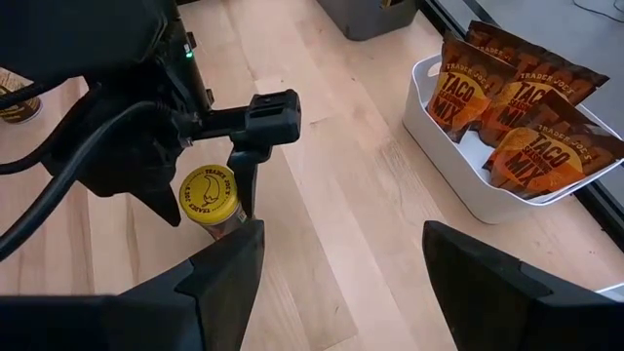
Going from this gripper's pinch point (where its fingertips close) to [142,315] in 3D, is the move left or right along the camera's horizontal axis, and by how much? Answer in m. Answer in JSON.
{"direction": "left", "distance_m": 0.034}

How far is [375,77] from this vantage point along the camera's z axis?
0.451m

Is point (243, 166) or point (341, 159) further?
point (341, 159)

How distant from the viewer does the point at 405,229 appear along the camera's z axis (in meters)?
0.348

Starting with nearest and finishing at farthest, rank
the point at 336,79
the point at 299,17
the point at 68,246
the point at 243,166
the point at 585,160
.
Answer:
1. the point at 243,166
2. the point at 585,160
3. the point at 68,246
4. the point at 336,79
5. the point at 299,17

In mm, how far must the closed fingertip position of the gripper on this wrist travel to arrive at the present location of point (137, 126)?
127

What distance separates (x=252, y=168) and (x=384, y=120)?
24.2 centimetres

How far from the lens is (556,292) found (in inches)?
2.30

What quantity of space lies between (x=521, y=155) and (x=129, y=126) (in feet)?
1.142

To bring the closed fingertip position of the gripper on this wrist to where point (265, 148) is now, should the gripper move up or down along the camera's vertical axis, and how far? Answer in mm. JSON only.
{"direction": "up", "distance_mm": 37}

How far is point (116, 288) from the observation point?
1.048 ft

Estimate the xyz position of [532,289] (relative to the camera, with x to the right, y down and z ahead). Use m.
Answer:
(0.043, 0.022, 0.061)

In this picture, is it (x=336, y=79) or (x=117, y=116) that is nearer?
(x=117, y=116)

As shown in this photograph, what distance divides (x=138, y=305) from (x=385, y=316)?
0.999ft

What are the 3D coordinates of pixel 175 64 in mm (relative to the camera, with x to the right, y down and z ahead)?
(-84, -69, 192)

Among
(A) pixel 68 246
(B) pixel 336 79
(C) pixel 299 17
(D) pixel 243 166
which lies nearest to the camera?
(D) pixel 243 166

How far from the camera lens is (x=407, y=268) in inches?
12.91

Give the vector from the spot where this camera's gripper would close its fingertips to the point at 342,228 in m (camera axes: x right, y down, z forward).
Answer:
(0.022, 0.039, 0.239)

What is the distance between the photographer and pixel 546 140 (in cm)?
29.5

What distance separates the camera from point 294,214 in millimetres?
356

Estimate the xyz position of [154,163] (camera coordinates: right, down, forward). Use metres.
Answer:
(-0.089, -0.007, 0.175)

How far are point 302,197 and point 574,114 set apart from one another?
0.267 meters

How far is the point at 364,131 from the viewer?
0.408m

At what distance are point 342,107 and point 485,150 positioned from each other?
0.187m

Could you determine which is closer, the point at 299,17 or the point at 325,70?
the point at 325,70

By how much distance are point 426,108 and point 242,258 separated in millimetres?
368

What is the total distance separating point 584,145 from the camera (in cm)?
27.2
